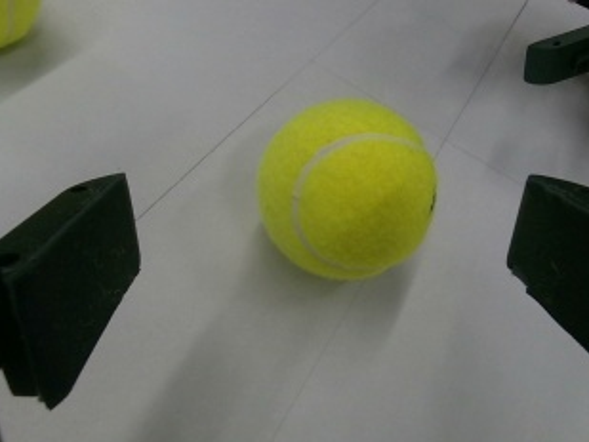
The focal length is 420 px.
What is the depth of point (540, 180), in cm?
8.7
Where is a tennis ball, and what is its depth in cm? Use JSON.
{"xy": [345, 168], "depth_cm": 12.8}
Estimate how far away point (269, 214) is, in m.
0.147
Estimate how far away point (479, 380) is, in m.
0.166
